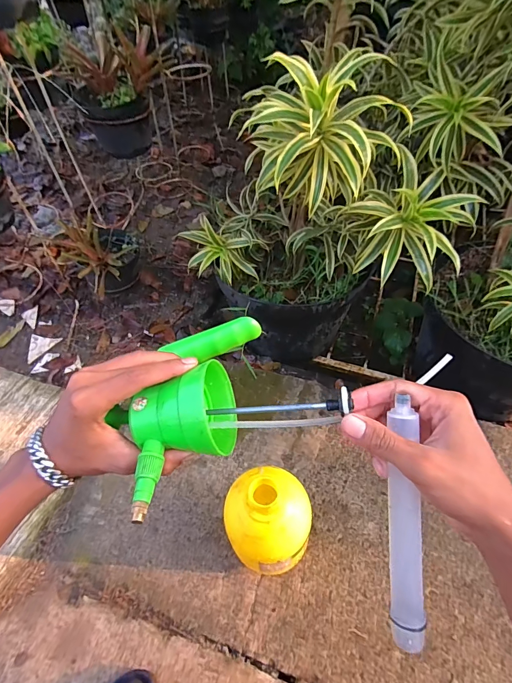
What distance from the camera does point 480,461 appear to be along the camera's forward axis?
0.802 feet

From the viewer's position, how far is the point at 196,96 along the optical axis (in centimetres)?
161.5

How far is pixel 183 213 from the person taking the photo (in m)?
1.27

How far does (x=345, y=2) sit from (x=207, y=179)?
2.950 feet

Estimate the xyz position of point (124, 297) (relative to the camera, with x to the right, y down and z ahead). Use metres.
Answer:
(-0.375, -0.125, 1.036)

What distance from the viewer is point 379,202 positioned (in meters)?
0.57

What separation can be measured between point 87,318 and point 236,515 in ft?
2.37

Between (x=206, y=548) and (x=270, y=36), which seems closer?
(x=206, y=548)

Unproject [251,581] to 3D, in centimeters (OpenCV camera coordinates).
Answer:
(-0.7, 40.1, 60.4)

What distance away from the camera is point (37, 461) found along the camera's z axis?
280mm

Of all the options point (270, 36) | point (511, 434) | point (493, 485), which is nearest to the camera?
point (493, 485)

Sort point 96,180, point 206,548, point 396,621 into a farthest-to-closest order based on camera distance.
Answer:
point 96,180 > point 206,548 > point 396,621

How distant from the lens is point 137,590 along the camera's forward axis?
60.5 cm

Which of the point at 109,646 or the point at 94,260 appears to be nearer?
the point at 109,646

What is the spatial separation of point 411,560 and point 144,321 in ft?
2.89

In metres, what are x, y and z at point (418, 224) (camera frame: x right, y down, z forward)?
(0.241, -0.174, 0.536)

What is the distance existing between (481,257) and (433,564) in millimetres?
623

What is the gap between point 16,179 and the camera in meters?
1.36

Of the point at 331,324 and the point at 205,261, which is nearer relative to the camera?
the point at 205,261

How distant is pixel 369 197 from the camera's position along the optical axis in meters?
0.57

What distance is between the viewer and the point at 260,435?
30.09 inches

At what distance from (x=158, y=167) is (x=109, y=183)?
0.667 feet

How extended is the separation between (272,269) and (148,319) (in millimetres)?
381
